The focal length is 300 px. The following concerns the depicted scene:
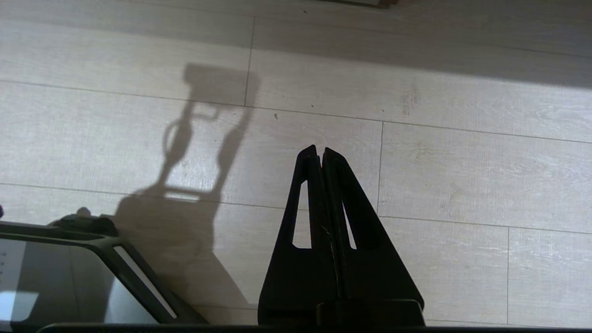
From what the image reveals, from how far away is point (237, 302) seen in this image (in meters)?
0.575

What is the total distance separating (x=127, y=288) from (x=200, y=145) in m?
0.321

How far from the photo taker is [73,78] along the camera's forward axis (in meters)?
0.594

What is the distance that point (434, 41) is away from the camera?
2.153 feet

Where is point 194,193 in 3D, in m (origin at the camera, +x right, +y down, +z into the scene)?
(-0.200, 0.049, 0.591)

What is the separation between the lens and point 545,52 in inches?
26.42

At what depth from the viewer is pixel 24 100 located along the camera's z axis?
0.583 metres

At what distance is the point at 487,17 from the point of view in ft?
2.197

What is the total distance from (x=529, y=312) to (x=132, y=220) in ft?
2.717

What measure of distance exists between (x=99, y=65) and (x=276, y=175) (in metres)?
0.422

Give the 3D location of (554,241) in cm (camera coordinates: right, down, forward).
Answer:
(55.6, 15.6, 63.1)

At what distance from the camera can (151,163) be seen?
23.26 inches

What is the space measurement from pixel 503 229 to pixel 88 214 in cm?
84.2

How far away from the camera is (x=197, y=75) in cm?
61.3

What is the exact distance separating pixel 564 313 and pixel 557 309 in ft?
0.058

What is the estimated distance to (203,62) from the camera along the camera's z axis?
61.7cm

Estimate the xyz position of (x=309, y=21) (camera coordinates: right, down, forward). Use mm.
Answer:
(31, -317, 642)

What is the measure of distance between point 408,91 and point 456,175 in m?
0.207
